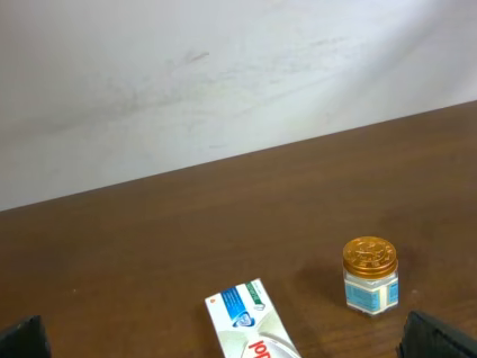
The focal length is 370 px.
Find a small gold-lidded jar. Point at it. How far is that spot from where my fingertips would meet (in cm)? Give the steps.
Where the fingertips would meet: at (224, 333), depth ≈ 9.5 cm
Small gold-lidded jar: at (368, 252), depth ≈ 27.8 cm
Forward = object depth − fingertip depth = 27.8 − 9.5 = 18.3 cm
Right of the fingertips ≈ 10.8 cm
Down from the fingertips ≈ 0.3 cm
Distance = √(forward² + right² + down²) = √(18.3² + 10.8² + 0.3²) = 21.3 cm
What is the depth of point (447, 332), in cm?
7.9
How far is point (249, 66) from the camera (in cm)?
56.6
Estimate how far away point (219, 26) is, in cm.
53.8
